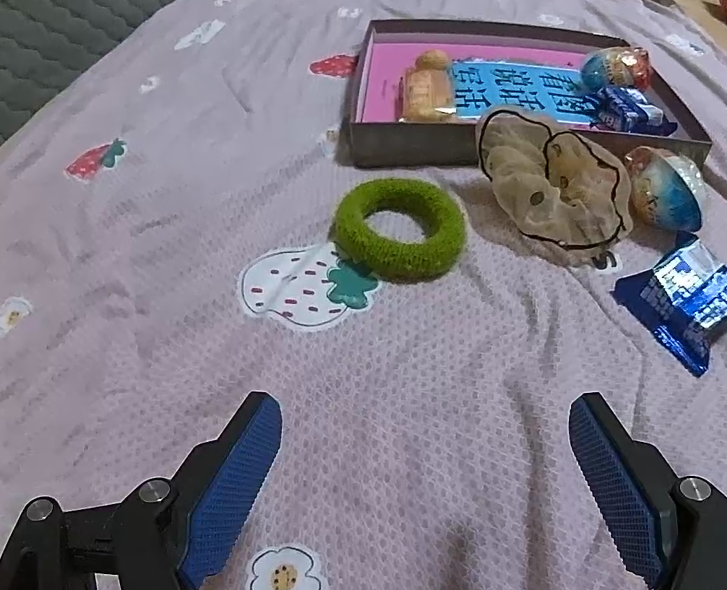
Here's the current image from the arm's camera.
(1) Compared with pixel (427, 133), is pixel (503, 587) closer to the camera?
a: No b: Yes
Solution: b: Yes
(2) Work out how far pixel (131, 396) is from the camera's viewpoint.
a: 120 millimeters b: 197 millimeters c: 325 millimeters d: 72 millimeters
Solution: b: 197 millimeters
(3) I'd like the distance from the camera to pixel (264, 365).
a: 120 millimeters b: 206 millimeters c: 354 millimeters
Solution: b: 206 millimeters
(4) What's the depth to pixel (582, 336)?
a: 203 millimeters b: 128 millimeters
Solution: a: 203 millimeters
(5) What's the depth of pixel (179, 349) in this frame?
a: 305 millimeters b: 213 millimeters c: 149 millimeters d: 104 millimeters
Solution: b: 213 millimeters
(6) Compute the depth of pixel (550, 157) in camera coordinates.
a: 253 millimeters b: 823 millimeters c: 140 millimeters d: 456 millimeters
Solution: a: 253 millimeters
